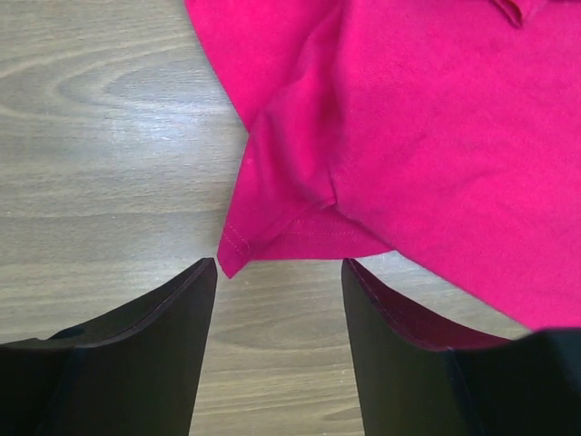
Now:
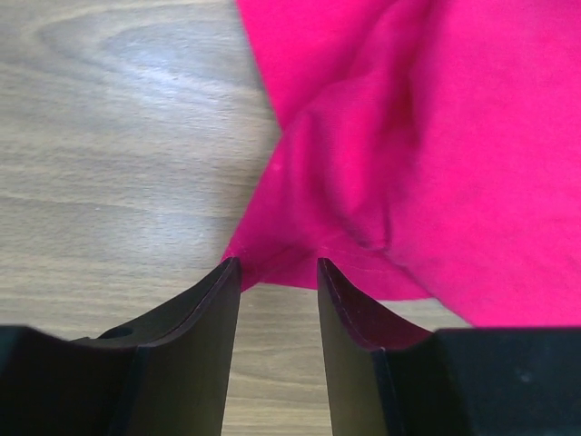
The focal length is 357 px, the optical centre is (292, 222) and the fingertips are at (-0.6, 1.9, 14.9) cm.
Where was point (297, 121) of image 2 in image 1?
[258, 121]
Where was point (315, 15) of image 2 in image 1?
[261, 44]
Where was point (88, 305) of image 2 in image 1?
[113, 301]
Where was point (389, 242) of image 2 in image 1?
[336, 197]
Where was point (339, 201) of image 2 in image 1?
[296, 174]
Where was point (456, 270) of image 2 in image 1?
[403, 221]
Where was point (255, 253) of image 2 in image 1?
[245, 235]
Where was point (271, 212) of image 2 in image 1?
[252, 197]
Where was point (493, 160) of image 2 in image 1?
[411, 128]
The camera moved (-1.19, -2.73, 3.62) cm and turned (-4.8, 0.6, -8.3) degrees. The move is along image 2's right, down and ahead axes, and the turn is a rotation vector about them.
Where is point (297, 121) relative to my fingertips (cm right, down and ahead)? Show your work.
Match in image 1: (258, 121)
Lens distortion: small
With the camera's turn undone = (258, 121) rotated by (4.8, -0.6, 8.3) degrees = (271, 84)
Disparity in y = 84 - 121 = -37 px
Pixels from centre = 84 - 222 = -138 px
Depth = (focal length * move down - pixels from centre * move ahead) / disparity = (357 * (-2.73) - (-138) * 3.62) / (-37) = (-974.61 - (-499.56)) / (-37) = -475.05 / (-37) = 12.8 cm
Right of the camera = (x - centre x) * depth / focal length = (297 - 292) * 12.8 / 357 = 0.2 cm
Down from the camera = (y - centre y) * depth / focal length = (121 - 222) * 12.8 / 357 = -3.6 cm
Offset = (right, down, depth) - fingertips = (0.2, -3.6, 12.8) - (-0.6, 1.9, 14.9) = (0.8, -5.5, -2.1) cm
If I closed now, would that point be between the fingertips? no
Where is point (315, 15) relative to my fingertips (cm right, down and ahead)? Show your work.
Match in image 1: (261, 44)
Lens distortion: small
With the camera's turn undone = (261, 44) rotated by (4.8, -0.6, 8.3) degrees = (285, 2)
Disparity in x = 285 - 315 = -30 px
Pixels from centre = 285 - 292 = -7 px
Depth = (focal length * move right - pixels from centre * move ahead) / disparity = (357 * (-1.19) - (-7) * 3.62) / (-30) = (-424.83 - (-25.34)) / (-30) = -399.49 / (-30) = 13.3 cm
Right of the camera = (x - centre x) * depth / focal length = (315 - 292) * 13.3 / 357 = 0.9 cm
Down from the camera = (y - centre y) * depth / focal length = (15 - 222) * 13.3 / 357 = -7.7 cm
Offset = (right, down, depth) - fingertips = (0.9, -7.7, 13.3) - (-0.6, 1.9, 14.9) = (1.5, -9.6, -1.6) cm
If I closed now, would that point be between the fingertips? no
